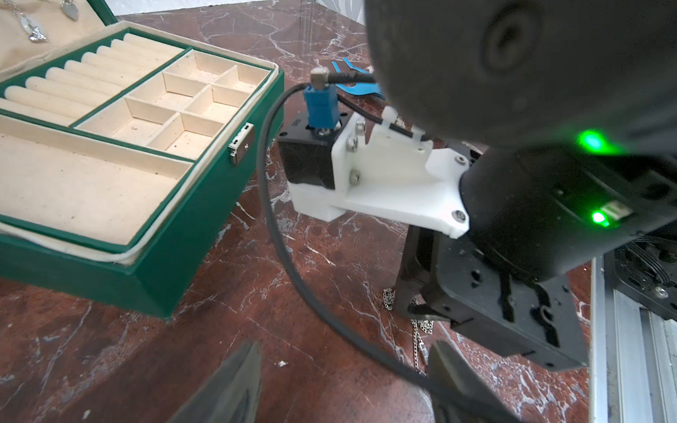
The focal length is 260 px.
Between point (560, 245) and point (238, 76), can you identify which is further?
point (238, 76)

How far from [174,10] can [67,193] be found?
0.46 meters

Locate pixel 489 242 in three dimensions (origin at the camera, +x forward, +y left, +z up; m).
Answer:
(0.109, -0.064, -0.012)

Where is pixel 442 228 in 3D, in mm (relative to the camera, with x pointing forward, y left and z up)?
(109, -44, -7)

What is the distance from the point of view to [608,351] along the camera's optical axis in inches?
8.06

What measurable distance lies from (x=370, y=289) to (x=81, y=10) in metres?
0.36

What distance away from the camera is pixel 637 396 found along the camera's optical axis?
187 millimetres

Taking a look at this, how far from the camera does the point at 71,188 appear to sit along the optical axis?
0.536 ft

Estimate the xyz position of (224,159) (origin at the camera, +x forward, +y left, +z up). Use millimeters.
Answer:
(188, 82, 35)

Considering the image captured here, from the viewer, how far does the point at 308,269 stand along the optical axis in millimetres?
204

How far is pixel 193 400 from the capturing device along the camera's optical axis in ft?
0.23

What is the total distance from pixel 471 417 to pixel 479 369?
143 mm

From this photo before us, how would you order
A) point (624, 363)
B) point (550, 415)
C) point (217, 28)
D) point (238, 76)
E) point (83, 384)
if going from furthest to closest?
point (217, 28), point (238, 76), point (624, 363), point (550, 415), point (83, 384)

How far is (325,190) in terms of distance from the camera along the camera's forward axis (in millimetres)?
125

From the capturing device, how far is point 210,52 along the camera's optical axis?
0.880 feet

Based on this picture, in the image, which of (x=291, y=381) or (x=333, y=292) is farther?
(x=333, y=292)

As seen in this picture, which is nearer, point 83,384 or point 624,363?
point 83,384

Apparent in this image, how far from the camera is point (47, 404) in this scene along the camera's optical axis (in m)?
0.13

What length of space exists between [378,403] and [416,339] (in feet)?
0.16

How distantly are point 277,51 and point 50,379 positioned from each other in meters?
0.45

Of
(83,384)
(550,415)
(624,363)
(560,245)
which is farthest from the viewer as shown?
(624,363)

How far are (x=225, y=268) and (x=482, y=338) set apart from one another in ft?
0.55

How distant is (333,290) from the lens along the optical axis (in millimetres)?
197
